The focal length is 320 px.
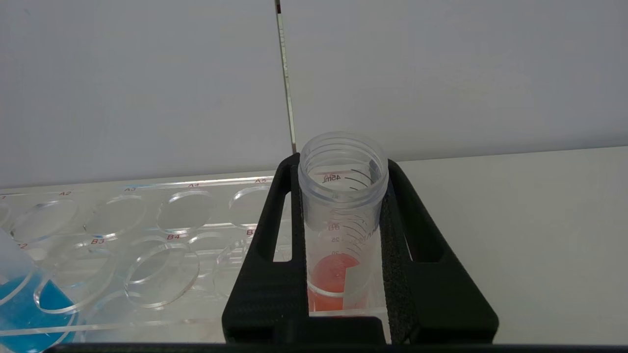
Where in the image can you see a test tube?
(342,206)

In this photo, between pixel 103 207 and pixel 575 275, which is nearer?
pixel 575 275

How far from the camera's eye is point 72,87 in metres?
0.26

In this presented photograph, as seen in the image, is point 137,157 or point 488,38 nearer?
point 488,38

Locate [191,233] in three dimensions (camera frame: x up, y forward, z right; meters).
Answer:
(-0.046, 0.248, -0.094)

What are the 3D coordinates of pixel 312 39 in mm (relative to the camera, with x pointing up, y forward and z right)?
(103, 242, 1)

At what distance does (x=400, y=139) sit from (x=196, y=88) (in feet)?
0.63

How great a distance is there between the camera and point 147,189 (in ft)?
1.02

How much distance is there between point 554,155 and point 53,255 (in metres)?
0.47

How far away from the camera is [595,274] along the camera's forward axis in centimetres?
21.6

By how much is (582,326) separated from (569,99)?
0.20 metres

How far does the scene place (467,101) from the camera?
28.6 centimetres

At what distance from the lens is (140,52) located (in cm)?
24.0

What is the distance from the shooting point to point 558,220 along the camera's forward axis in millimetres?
256

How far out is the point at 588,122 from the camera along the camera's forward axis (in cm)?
30.8

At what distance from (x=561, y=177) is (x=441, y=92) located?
5.68 inches

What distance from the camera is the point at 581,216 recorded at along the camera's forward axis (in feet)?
0.85

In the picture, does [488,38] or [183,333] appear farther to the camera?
[488,38]
